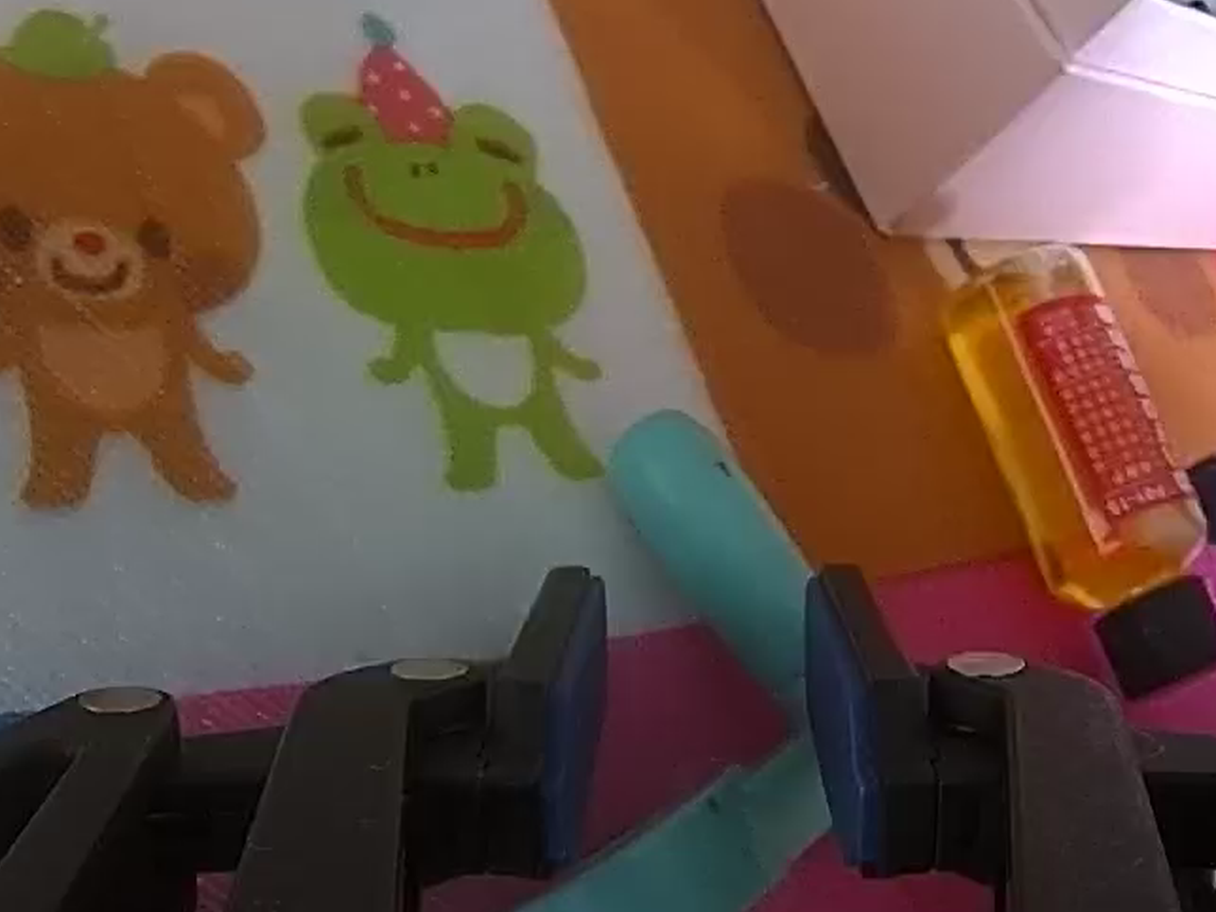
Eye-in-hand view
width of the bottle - 3 cm
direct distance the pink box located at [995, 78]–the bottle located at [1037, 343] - 5 cm
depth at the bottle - 24 cm
